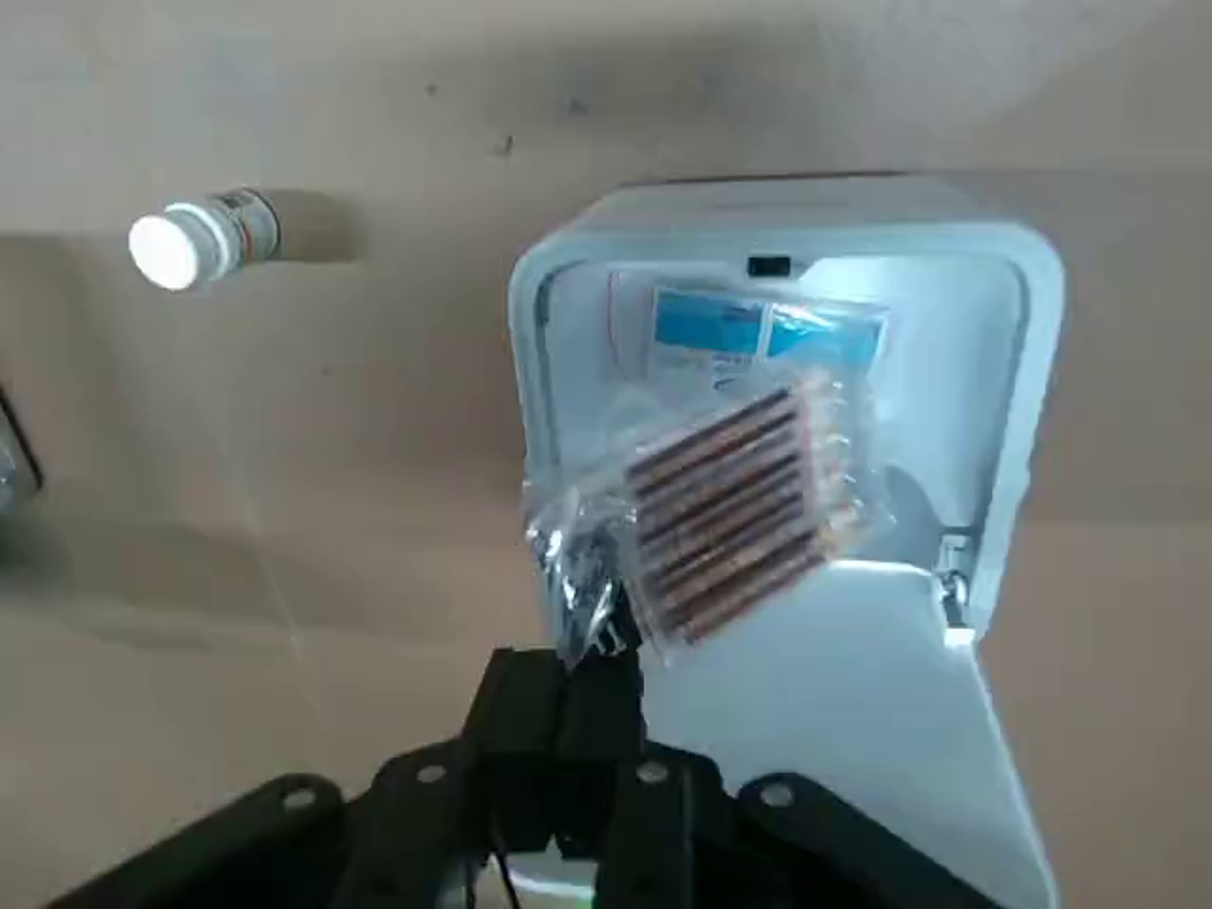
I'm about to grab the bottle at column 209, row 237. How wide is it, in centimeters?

Approx. 3.2 cm.

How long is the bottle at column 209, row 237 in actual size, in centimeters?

Approx. 6.2 cm.

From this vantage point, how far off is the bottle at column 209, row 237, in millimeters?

Approx. 299 mm.

